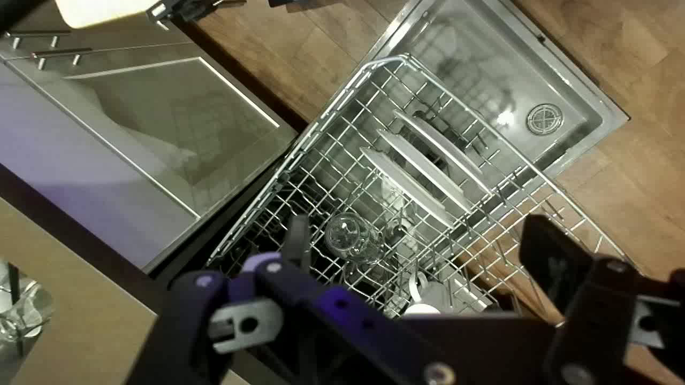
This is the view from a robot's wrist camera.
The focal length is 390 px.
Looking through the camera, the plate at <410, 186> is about 0.556 meters away.
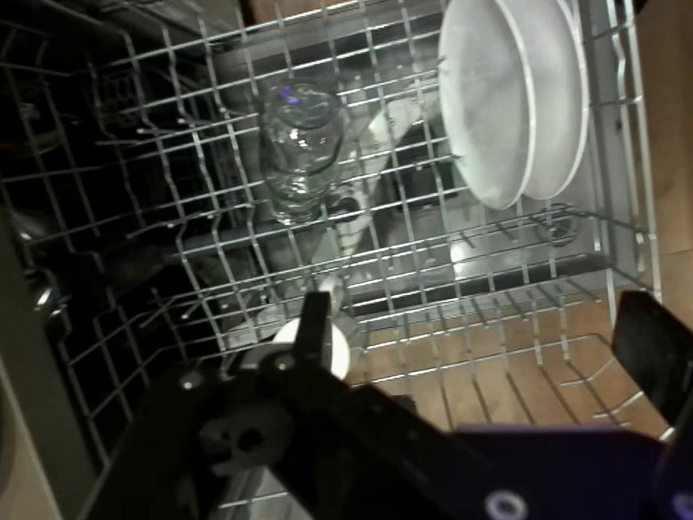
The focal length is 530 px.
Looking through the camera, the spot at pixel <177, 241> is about 0.601 meters away.
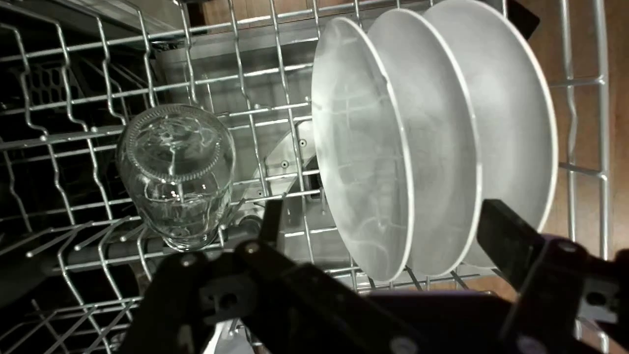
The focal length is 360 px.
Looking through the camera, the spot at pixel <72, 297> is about 0.387 meters away.
